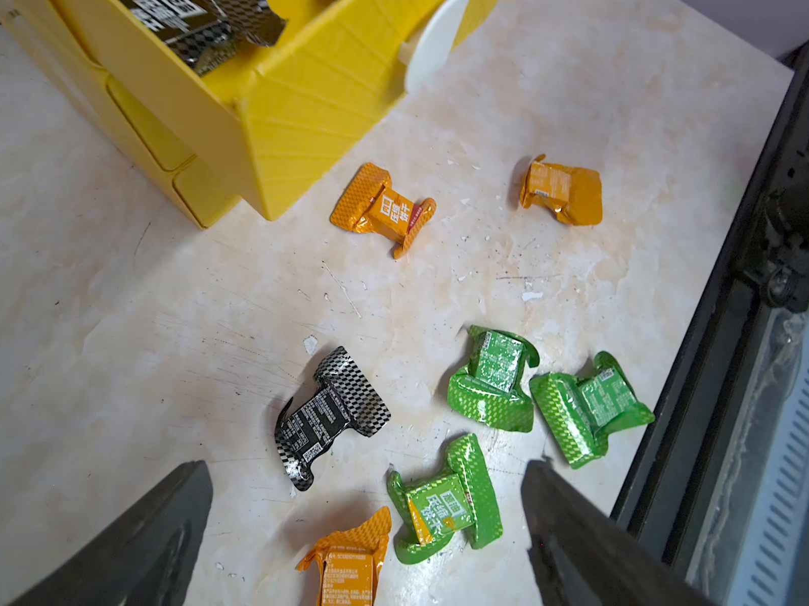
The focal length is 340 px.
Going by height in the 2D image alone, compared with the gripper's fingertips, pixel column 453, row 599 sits lower.
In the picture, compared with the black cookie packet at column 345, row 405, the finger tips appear lower.
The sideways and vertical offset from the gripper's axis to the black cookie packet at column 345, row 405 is 0.4 in left and 3.9 in down.
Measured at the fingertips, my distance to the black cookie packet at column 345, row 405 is 6.4 in.
